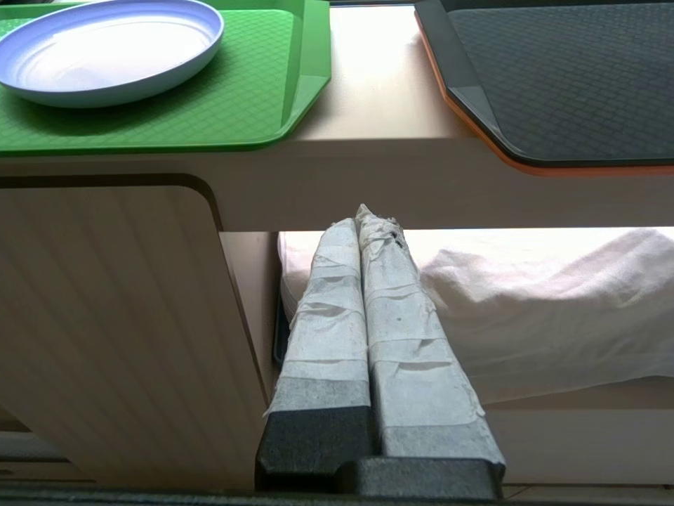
How much more depth does the white cloth at [571, 303] have than the point at [368, 135]? In cm, please. Number only.
Answer:
28.3
Distance between the point at [526, 200] and the white cloth at [571, 303] please
In cm, please. Number only.
Answer:
31.0
Is the point at [60, 424] nearer to the point the photo was taken from than the cabinet at [46, 316]? Reply YES or NO.
Answer:
NO
How far would I have to move to get from the point at [60, 424] to the point at [84, 456] in a straight line? In cm, please. Number only.
Answer:
14.1
the camera and the point at [578, 185] more than 75 cm apart? Reply YES or NO.
Answer:
NO
Please tell me the depth of the point at [224, 443] as seen from the camera. In cm, please. Number only.
Answer:
75.6
